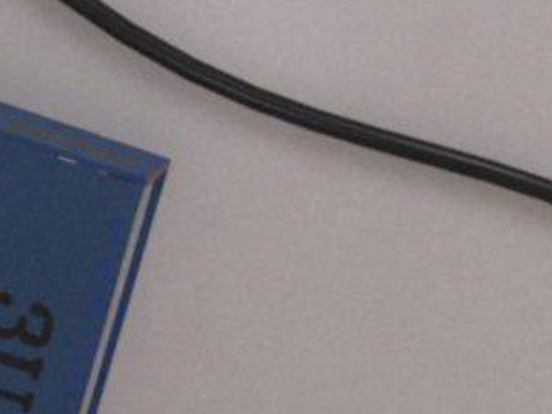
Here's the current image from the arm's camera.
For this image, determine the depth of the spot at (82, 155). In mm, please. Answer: 134 millimetres
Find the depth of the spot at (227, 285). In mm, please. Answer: 154 millimetres
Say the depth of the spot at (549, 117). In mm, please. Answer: 131 millimetres
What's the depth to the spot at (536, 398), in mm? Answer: 151 millimetres
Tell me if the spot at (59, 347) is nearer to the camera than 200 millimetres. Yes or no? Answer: Yes
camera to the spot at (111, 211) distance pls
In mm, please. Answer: 135 millimetres
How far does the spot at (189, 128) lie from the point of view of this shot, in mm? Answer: 144 millimetres
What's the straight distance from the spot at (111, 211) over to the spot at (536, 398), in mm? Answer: 99 millimetres
